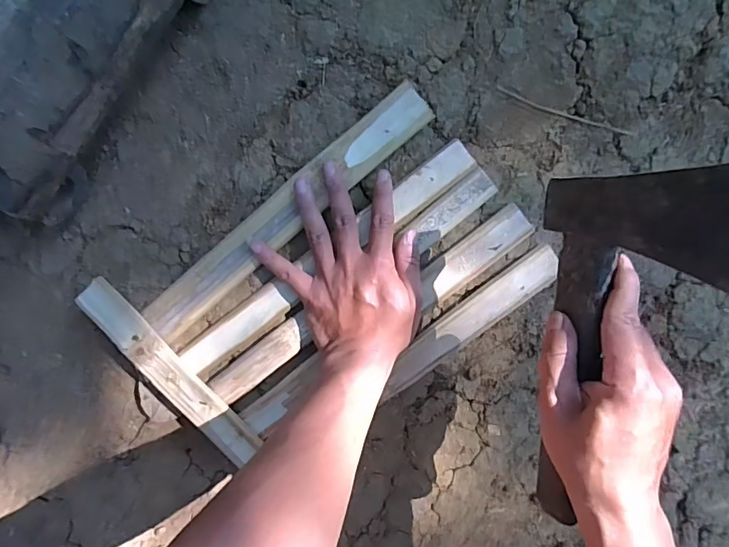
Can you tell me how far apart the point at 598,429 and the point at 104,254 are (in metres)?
0.43

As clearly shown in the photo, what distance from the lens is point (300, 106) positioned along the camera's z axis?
437 millimetres

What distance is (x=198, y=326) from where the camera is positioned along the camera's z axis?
0.45 metres

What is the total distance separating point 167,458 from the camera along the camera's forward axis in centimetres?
46.7

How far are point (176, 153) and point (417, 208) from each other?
229 mm

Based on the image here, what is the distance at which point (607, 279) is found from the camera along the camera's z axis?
31.1 cm

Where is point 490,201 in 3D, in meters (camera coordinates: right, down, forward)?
(0.119, -0.068, 0.449)

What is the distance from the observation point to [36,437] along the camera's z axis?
46.0 centimetres

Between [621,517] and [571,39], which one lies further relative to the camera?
[571,39]

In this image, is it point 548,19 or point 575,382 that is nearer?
point 575,382

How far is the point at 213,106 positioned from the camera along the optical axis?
0.44 metres

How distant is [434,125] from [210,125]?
208 mm

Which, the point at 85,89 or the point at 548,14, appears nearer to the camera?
the point at 85,89

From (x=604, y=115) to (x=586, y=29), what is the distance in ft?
0.26

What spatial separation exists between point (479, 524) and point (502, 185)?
340 mm

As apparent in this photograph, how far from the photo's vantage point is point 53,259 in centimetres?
43.4

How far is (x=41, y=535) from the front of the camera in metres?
0.47

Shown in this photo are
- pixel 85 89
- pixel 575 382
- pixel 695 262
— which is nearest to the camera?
pixel 695 262

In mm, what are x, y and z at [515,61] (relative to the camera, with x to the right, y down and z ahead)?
(138, -195, 438)

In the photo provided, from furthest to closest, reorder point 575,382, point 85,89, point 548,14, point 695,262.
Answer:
point 548,14 > point 85,89 > point 575,382 > point 695,262

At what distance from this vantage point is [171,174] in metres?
0.44

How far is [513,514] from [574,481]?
0.22 m

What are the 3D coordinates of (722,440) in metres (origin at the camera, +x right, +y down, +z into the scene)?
(0.369, 0.171, 0.495)
